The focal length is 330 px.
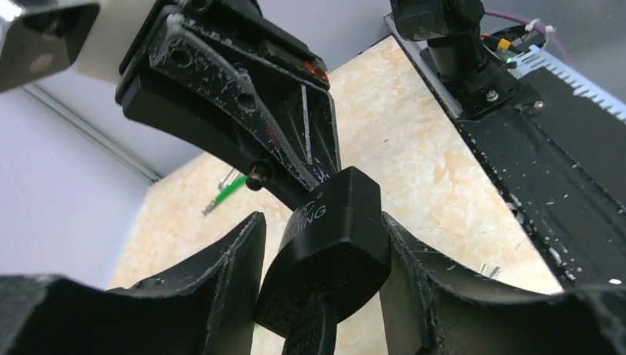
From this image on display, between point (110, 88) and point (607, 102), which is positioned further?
point (110, 88)

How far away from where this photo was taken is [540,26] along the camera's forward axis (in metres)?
0.422

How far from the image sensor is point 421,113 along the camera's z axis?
0.460 m

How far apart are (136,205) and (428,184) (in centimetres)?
75.3

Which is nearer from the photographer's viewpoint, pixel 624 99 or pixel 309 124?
pixel 309 124

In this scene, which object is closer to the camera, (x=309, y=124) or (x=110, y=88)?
(x=309, y=124)

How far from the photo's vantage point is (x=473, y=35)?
39.3cm

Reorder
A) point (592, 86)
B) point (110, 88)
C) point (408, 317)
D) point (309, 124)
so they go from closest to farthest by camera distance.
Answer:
1. point (408, 317)
2. point (309, 124)
3. point (592, 86)
4. point (110, 88)

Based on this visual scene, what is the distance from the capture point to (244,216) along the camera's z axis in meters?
0.551

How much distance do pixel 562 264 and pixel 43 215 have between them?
2.707 ft

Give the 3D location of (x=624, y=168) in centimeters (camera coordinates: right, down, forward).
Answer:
(26.2, -0.8, 27.1)

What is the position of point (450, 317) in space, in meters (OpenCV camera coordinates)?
(0.026, 0.027, 0.062)

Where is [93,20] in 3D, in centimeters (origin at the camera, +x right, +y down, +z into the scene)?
(-9.3, -6.7, 14.1)

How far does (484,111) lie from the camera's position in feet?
1.275

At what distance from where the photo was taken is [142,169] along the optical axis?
2.974 feet

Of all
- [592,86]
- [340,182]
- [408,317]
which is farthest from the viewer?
[592,86]

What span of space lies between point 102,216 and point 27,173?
0.528 ft

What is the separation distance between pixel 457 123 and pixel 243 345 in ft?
1.279

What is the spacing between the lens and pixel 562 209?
28.1cm

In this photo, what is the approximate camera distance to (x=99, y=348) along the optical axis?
0.043 meters

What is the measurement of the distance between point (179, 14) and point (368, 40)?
0.651 meters

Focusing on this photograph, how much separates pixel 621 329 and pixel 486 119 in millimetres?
406

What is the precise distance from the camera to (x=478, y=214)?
325 mm
